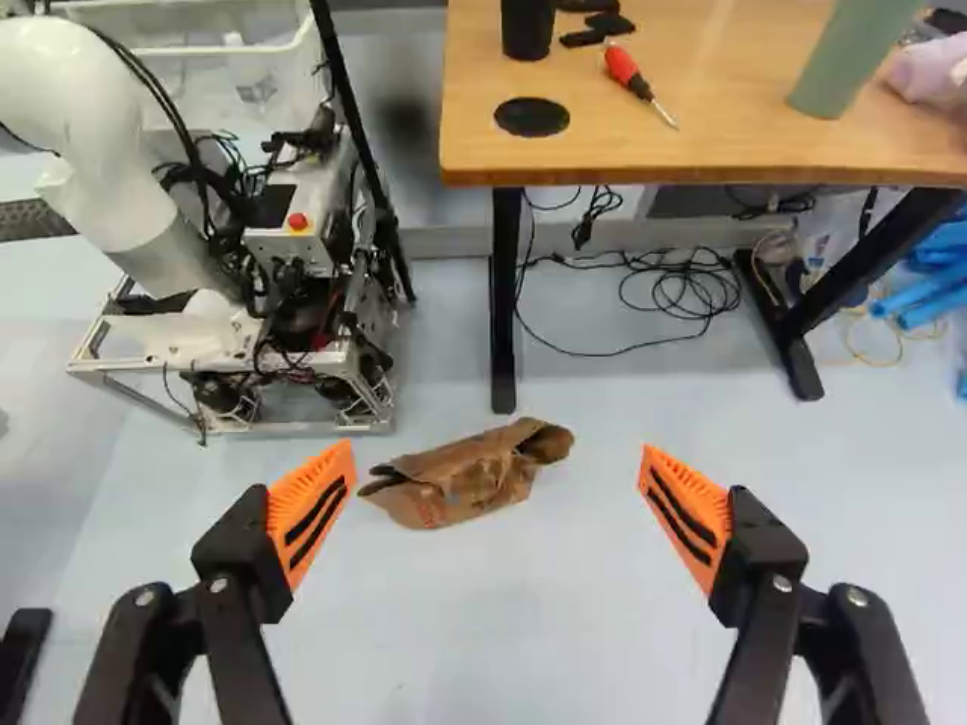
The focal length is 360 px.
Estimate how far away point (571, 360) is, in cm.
109.6
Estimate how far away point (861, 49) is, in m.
0.40
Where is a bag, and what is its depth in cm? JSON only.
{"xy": [472, 478], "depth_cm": 67.9}
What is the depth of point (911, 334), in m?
1.14
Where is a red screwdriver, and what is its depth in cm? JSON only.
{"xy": [623, 68], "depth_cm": 47.7}
